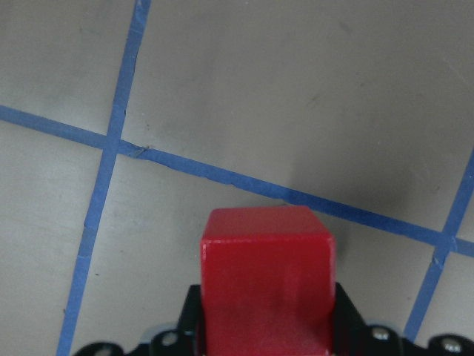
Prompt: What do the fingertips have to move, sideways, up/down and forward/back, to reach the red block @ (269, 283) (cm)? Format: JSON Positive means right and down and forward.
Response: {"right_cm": 0.1, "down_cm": -1.6, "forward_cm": -1.6}

